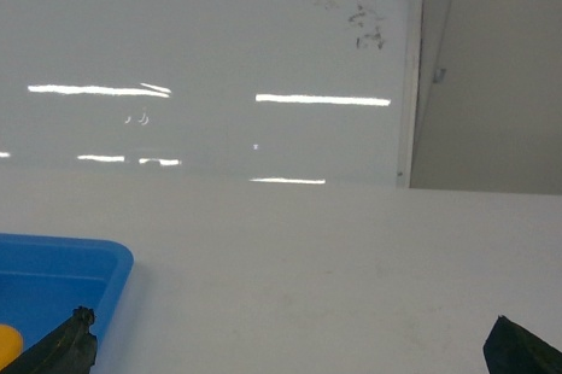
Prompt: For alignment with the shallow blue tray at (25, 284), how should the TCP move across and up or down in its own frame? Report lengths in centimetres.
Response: To center the shallow blue tray at (25, 284) on the tool axis, the gripper moves 21.0 centimeters left and 19.1 centimeters down.

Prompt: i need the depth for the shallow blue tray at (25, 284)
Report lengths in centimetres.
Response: In camera coordinates, the shallow blue tray at (25, 284) has a depth of 43.2 centimeters.

